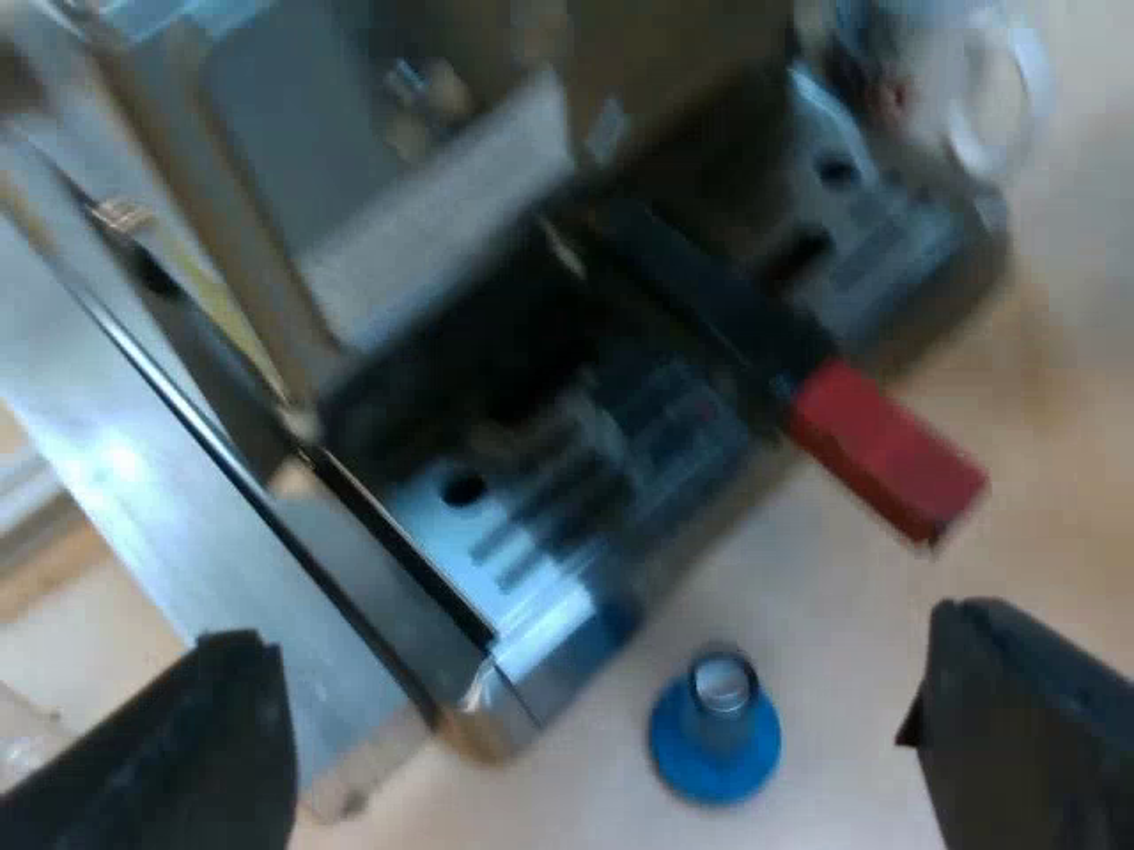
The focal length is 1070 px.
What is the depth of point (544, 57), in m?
0.22
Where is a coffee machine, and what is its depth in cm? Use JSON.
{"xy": [213, 479], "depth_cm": 43.4}
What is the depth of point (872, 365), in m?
0.45
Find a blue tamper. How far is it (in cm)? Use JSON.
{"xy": [714, 728], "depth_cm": 36.7}
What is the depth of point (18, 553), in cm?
47.4
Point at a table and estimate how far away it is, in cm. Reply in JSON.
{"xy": [833, 601], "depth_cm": 44.7}
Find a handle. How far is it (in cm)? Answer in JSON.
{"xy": [762, 355], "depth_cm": 26.9}
